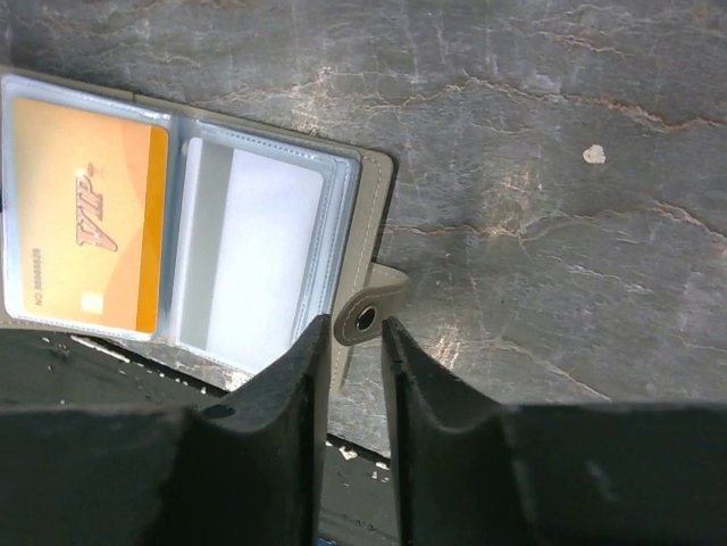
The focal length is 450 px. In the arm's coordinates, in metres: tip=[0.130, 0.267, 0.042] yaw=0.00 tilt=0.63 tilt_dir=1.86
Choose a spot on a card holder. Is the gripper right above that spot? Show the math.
Card holder: at (193, 230)
Spot straight below the gripper: (359, 319)
Offset right in the image ≈ -0.070 m
Offset up in the image ≈ 0.027 m
Image right, in the arm's axes = (cos(yaw), sin(yaw)) = (cos(0.00), sin(0.00)) = (1.000, 0.000)
Image up, in the arm's axes = (-sin(yaw), cos(yaw)) = (0.000, 1.000)
Move = offset right × image right + offset up × image up = -0.070 × (1.000, 0.000) + 0.027 × (0.000, 1.000) = (-0.070, 0.027) m
Goal = tip + move = (0.130, 0.267) + (-0.070, 0.027) = (0.060, 0.294) m
Distance to move = √((-0.070)² + 0.027²) = 0.075 m
Lined up (within 0.02 m)? 0.075 ≥ 0.02, so no
